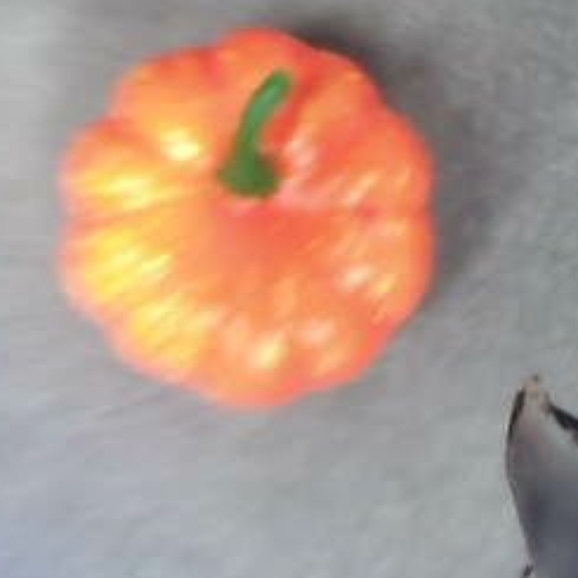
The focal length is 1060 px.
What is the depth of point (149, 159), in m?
0.226
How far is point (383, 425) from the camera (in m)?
0.258
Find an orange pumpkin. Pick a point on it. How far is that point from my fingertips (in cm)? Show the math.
Where the fingertips would meet: at (140, 418), depth ≈ 13.4 cm
Orange pumpkin: at (246, 251), depth ≈ 22.0 cm
Ahead = object depth − fingertip depth = 22.0 − 13.4 = 8.6 cm
Right of the fingertips ≈ 2.2 cm
Down from the fingertips ≈ -1.8 cm
Distance = √(ahead² + right² + down²) = √(8.6² + 2.2² + (-1.8)²) = 9.1 cm
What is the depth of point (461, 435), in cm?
25.4
